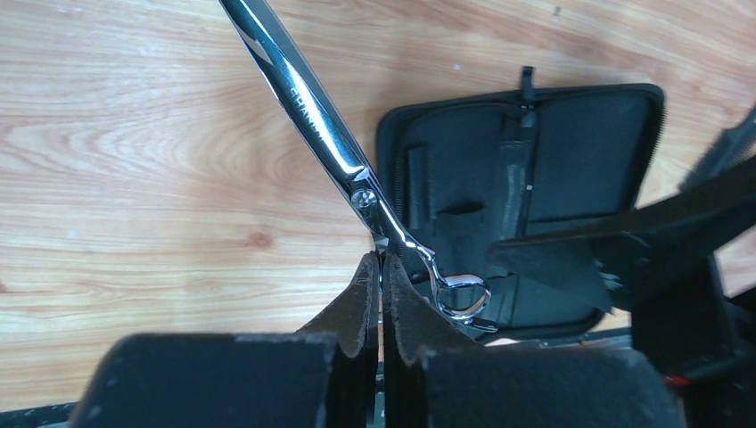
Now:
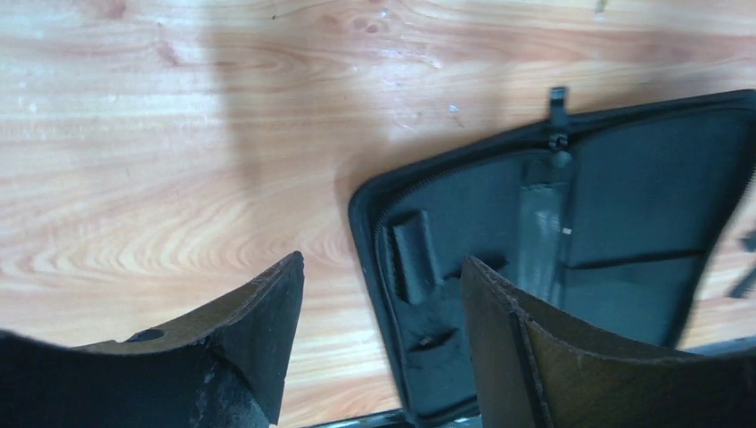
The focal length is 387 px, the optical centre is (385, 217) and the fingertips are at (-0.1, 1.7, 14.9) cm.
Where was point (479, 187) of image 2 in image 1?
[470, 133]
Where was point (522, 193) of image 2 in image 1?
[499, 147]
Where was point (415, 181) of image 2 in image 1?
[428, 112]
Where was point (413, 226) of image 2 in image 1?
[422, 154]
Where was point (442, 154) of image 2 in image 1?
[446, 100]
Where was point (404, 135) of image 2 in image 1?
[419, 81]
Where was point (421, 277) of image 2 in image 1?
[421, 205]
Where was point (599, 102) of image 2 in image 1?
[553, 83]
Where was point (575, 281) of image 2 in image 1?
[532, 233]
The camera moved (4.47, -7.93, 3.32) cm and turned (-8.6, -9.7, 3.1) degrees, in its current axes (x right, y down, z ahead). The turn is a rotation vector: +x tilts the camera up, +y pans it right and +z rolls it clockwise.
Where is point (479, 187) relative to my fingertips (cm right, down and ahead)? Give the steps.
Match in image 1: (470, 133)
Lens distortion: small
Corrected for the turn = (470, 133) rotated by (8.6, 9.7, -3.1) degrees = (541, 56)
Disparity in y = 56 - 187 = -131 px
Pixels from centre = 56 - 217 = -161 px
Depth = (focal length · move down - pixels from centre · move ahead) / disparity = (387 · (-7.93) - (-161) · 3.32) / (-131) = (-3068.91 - (-534.52)) / (-131) = -2534.39 / (-131) = 19.3 cm
Right of the camera = (x - centre x) · depth / focal length = (479 - 385) · 19.3 / 387 = 4.7 cm
Down from the camera = (y - centre y) · depth / focal length = (187 - 217) · 19.3 / 387 = -1.5 cm
From the fingertips = (right, down, depth) - fingertips = (4.7, -1.5, 19.3) - (-0.1, 1.7, 14.9) = (4.8, -3.2, 4.4) cm
Is that point where the fingertips would close? no
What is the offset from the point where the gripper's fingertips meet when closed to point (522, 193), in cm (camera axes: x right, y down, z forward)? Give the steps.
Match in image 1: (499, 147)
Lens distortion: small
Corrected for the turn = (499, 147) rotated by (8.6, 9.7, -3.1) degrees = (575, 69)
Disparity in y = 69 - 193 = -124 px
Pixels from centre = 69 - 217 = -148 px
Depth = (focal length · move down - pixels from centre · move ahead) / disparity = (387 · (-7.93) - (-148) · 3.32) / (-124) = (-3068.91 - (-491.36)) / (-124) = -2577.55 / (-124) = 20.8 cm
Right of the camera = (x - centre x) · depth / focal length = (522 - 385) · 20.8 / 387 = 7.4 cm
Down from the camera = (y - centre y) · depth / focal length = (193 - 217) · 20.8 / 387 = -1.3 cm
From the fingertips = (right, down, depth) - fingertips = (7.4, -1.3, 20.8) - (-0.1, 1.7, 14.9) = (7.5, -3.0, 5.9) cm
Is that point where the fingertips would close? no
